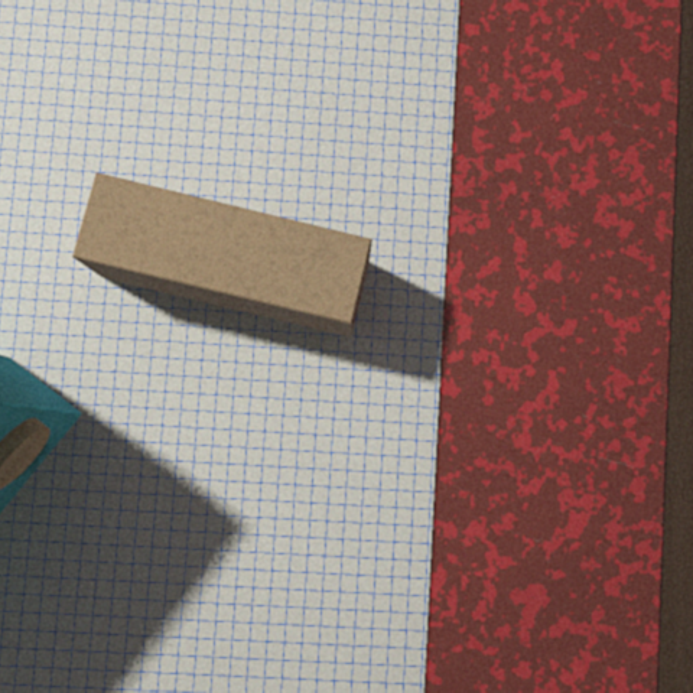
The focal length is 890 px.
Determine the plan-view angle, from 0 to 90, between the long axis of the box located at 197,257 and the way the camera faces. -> 76 deg
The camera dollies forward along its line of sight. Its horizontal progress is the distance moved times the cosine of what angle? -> 84 deg
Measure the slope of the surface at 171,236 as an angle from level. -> 0 deg
